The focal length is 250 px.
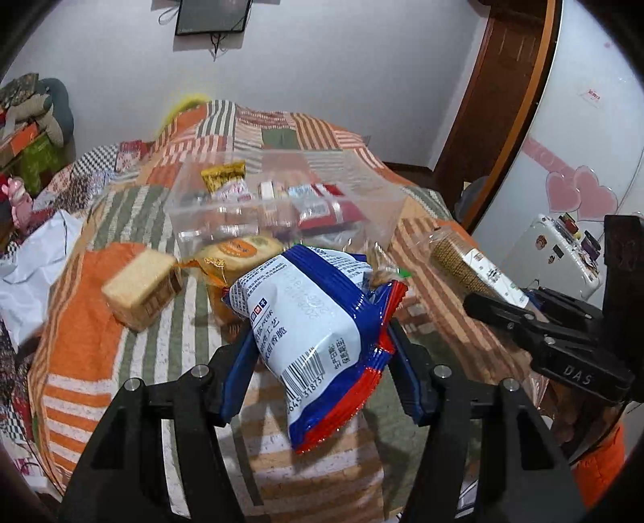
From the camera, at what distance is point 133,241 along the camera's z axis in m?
0.248

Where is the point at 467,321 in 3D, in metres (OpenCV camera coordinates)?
(0.160, 0.068, 0.236)

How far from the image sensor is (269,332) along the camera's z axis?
0.287 feet

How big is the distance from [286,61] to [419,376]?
1.664m

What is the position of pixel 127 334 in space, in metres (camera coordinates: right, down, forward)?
(-0.178, 0.068, 0.167)

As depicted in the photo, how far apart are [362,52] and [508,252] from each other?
5.111 feet

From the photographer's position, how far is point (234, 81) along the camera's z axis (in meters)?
1.121

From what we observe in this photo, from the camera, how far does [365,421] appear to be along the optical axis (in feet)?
0.479

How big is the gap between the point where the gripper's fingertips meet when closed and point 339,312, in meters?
0.051

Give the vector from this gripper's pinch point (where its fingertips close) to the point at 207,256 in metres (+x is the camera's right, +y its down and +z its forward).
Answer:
(-0.083, -0.037, 0.034)

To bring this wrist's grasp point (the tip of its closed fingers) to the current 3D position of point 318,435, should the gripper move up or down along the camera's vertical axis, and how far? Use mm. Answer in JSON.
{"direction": "down", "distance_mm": 23}

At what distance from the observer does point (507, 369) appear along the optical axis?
0.195 meters

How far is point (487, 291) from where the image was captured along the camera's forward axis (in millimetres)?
139

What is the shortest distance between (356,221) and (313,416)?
231 millimetres

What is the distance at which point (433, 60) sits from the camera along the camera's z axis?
1358 mm

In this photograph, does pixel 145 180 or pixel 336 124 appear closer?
pixel 145 180

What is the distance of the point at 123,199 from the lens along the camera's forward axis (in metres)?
0.283

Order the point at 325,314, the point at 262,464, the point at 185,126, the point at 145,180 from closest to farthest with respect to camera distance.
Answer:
the point at 325,314
the point at 262,464
the point at 145,180
the point at 185,126

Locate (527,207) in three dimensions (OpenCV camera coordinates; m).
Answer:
(1.044, -0.267, 0.925)

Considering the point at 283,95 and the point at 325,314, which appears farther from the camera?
the point at 283,95

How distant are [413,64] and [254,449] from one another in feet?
7.136

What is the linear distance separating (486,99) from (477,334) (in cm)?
221.3

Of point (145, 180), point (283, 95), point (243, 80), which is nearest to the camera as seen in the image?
point (145, 180)

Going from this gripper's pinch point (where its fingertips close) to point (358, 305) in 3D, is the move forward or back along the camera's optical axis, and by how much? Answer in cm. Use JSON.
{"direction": "back", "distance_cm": 4.5}

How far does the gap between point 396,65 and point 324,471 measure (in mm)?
2065

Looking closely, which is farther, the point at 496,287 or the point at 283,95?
the point at 283,95

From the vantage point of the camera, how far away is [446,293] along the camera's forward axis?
26.6 cm
